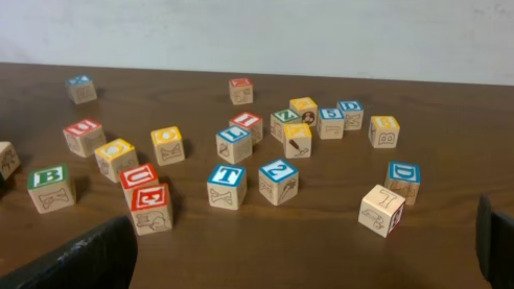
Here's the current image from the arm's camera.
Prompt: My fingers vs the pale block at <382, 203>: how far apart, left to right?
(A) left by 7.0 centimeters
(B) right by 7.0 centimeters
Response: B

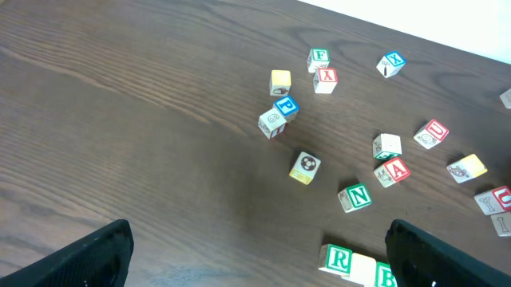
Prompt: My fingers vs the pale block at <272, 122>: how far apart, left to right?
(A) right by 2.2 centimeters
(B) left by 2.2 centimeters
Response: A

